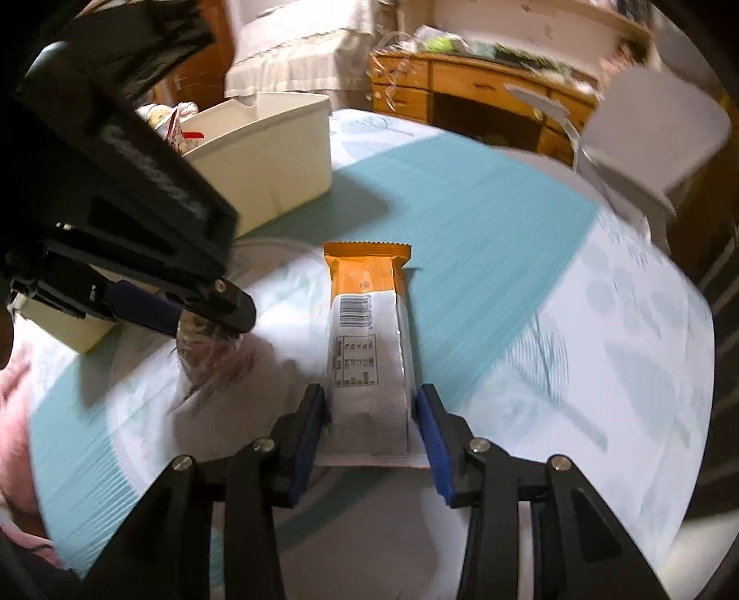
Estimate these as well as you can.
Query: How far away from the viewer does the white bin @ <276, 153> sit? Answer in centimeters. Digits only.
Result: 17.0
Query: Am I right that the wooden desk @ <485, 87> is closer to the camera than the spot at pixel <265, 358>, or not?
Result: No.
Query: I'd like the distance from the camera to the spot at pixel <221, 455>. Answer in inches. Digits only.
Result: 4.6
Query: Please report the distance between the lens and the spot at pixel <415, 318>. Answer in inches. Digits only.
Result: 6.1
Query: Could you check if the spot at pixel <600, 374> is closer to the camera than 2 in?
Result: No.
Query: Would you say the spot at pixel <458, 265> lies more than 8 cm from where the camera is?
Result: Yes.
